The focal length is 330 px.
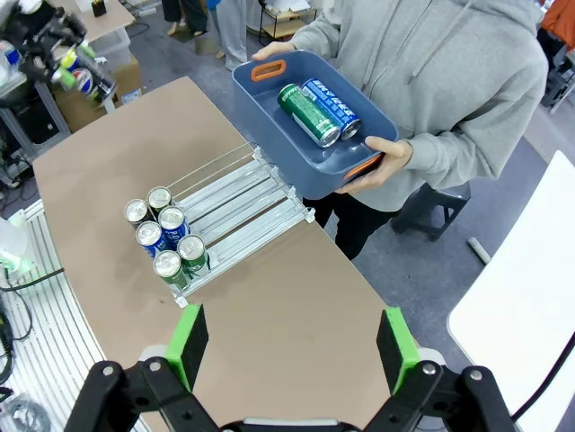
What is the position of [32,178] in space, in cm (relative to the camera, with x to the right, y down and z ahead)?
(-168.9, -29.9, 166.6)

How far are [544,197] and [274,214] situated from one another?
102.7 cm

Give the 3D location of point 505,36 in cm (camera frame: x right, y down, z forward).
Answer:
(35.6, -30.4, 37.4)

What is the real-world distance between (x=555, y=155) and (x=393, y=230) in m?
1.027

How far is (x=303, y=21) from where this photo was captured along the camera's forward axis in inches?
91.40

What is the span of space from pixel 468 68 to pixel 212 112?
0.715m

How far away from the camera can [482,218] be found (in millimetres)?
1954

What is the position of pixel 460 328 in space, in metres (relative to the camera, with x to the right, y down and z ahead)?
(0.444, 0.268, 0.712)

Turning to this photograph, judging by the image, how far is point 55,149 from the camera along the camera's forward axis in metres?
0.806

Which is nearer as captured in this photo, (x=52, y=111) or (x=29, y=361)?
(x=29, y=361)

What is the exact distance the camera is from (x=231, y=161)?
84.2 centimetres

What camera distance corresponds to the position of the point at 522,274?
799 mm

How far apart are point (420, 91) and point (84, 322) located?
97.3cm

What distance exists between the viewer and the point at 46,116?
156.5 cm

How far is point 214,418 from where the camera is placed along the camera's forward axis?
22.61 inches

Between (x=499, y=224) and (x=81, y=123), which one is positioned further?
(x=499, y=224)

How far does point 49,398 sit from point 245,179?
835 millimetres

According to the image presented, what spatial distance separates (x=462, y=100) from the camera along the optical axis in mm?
483

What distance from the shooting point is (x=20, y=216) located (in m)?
0.817

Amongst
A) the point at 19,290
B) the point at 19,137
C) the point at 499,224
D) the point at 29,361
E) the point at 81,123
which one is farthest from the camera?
the point at 499,224

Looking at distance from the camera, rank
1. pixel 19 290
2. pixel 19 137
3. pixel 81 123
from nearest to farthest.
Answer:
pixel 19 290
pixel 19 137
pixel 81 123

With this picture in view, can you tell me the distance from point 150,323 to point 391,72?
71.6 cm

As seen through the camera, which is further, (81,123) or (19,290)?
(81,123)
